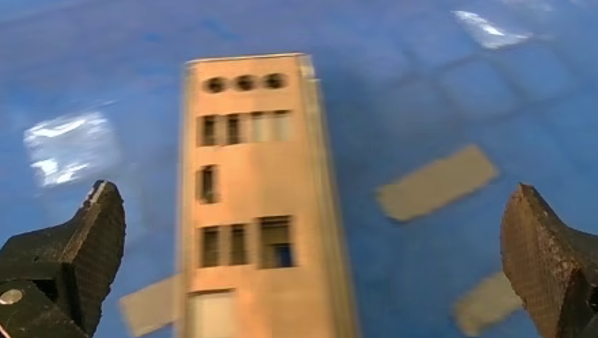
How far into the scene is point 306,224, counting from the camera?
approximately 20.0cm
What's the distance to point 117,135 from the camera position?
approximately 25.0cm
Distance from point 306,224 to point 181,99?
approximately 9.7cm
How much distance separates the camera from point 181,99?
approximately 26.3cm
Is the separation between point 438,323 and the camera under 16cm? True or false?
false
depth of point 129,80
approximately 26.9cm
